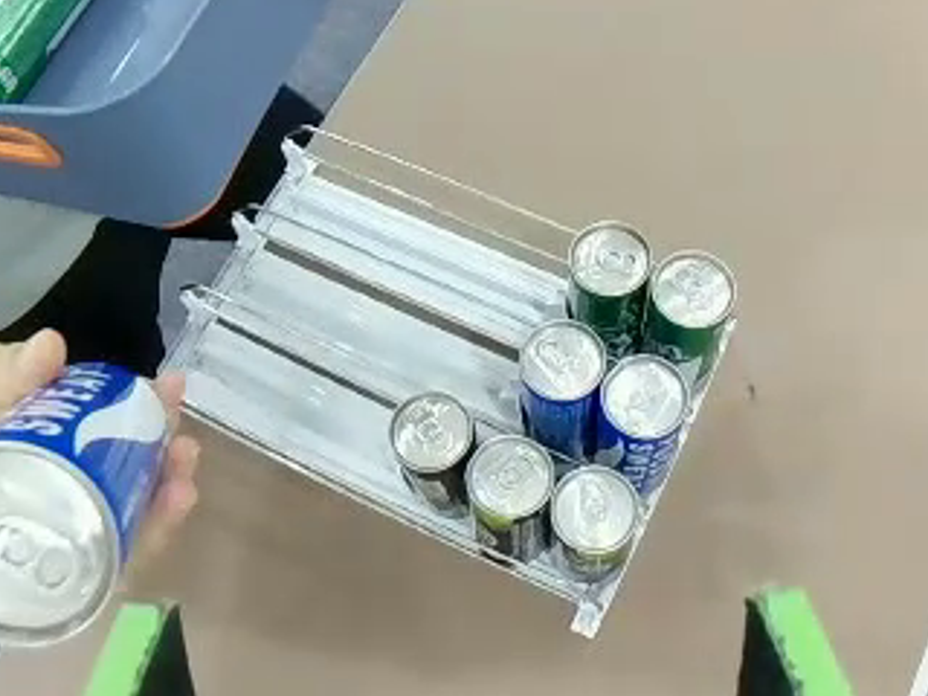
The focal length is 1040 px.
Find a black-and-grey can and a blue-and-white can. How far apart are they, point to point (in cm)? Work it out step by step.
Black-and-grey can: at (436, 436), depth ≈ 61.6 cm
Blue-and-white can: at (642, 398), depth ≈ 59.7 cm
Gap in the image plane ≈ 12.2 cm
Depth gap = 61.6 − 59.7 = 1.9 cm
Distance = √(gap in the image plane² + depth gap²) = √(12.2² + 1.9²) = 12.3 cm
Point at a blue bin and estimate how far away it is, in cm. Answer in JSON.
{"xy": [221, 44], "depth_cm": 49.5}
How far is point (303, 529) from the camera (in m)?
0.722
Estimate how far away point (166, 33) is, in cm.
60.6
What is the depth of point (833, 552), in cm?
68.4
